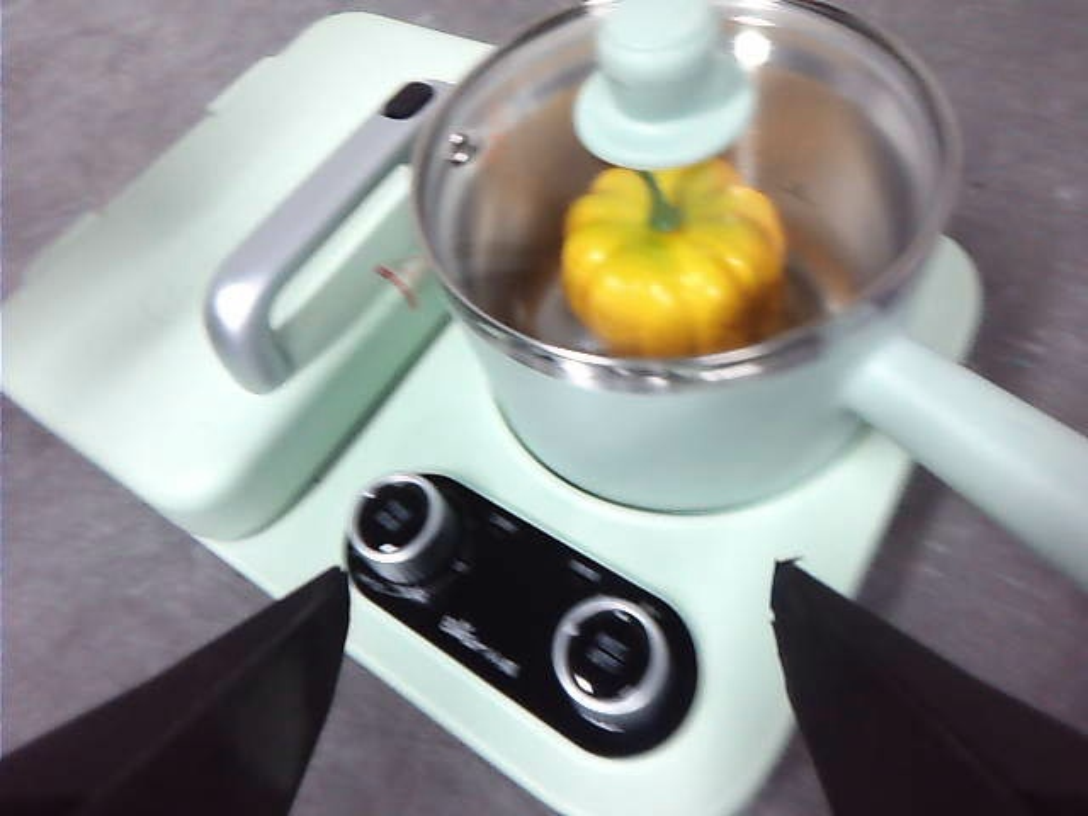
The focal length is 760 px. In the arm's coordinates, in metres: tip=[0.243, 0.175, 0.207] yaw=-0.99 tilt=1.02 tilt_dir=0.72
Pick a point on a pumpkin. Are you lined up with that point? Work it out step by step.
Pumpkin: at (677, 257)
Going straight down, the gripper lands at: (657, 764)
Error right in the image ≈ 0.025 m
Error up in the image ≈ 0.145 m
Image right, in the arm's axes = (cos(yaw), sin(yaw)) = (cos(-0.99), sin(-0.99)) = (0.549, -0.836)
Image up, in the arm's axes = (-sin(yaw), cos(yaw)) = (0.836, 0.549)
Move = error right × image right + error up × image up = 0.025 × (0.549, -0.836) + 0.145 × (0.836, 0.549) = (0.135, 0.059) m
Goal = tip + move = (0.243, 0.175) + (0.135, 0.059) = (0.378, 0.234) m
Length of the move = √(0.135² + 0.059²) = 0.147 m
Lined up (within 0.02 m)? 0.147 ≥ 0.02, so no
